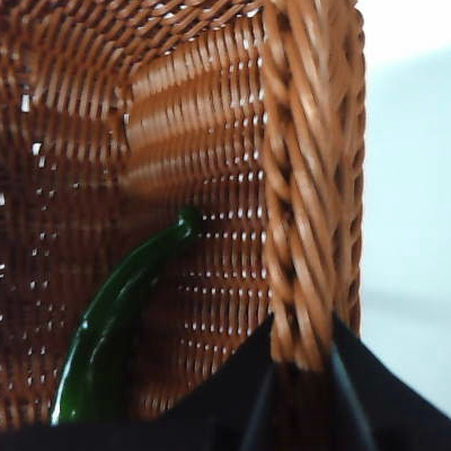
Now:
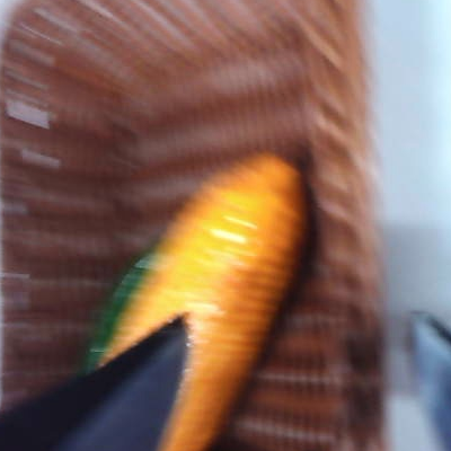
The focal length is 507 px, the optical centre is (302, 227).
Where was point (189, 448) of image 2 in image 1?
on the gripper
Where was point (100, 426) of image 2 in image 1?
on the gripper
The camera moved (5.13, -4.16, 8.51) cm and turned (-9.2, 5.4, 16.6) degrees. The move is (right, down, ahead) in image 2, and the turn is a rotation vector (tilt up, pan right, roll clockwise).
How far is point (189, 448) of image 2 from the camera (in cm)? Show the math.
Same point in image 1: it moves with the camera, so can't triangulate
Depth by eye ≈ 5.5 cm
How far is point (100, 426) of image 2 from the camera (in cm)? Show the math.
Same point in image 1: it moves with the camera, so can't triangulate
Depth by eye ≈ 6.4 cm
